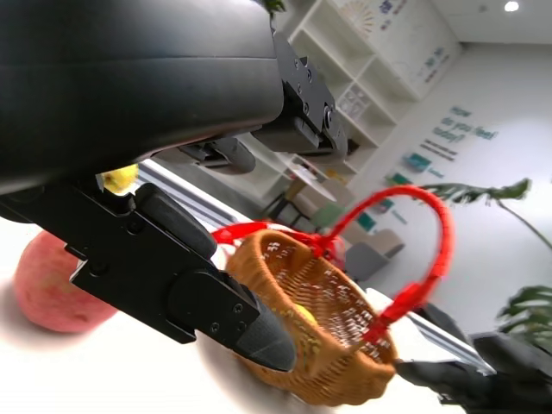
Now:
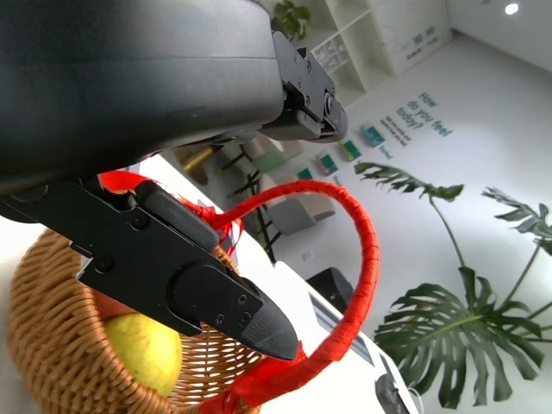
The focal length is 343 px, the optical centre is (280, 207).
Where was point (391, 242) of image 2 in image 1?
[473, 259]
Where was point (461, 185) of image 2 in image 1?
[525, 179]
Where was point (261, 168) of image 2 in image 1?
[320, 224]
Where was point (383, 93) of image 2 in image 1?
[414, 120]
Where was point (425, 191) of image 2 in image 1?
[489, 196]
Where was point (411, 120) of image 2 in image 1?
[451, 135]
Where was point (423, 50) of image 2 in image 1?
[439, 69]
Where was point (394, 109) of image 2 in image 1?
[430, 130]
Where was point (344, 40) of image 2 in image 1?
[361, 86]
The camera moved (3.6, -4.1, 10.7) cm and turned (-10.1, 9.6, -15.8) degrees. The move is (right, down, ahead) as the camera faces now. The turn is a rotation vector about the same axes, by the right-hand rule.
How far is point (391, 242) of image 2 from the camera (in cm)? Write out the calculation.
Same point in image 1: (473, 259)
Lens distortion: small
Corrected for the turn = (473, 259) rotated by (10.1, -9.6, 15.8) degrees = (389, 236)
Disparity in y = 236 - 242 = -6 px, too small to triangulate
Estimated depth ≈ 288.3 cm
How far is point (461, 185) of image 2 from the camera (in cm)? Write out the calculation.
Same point in image 1: (525, 179)
Lens distortion: small
Corrected for the turn = (525, 179) rotated by (10.1, -9.6, 15.8) degrees = (456, 179)
Disparity in y = 179 - 185 = -6 px, too small to triangulate
Estimated depth ≈ 192.6 cm
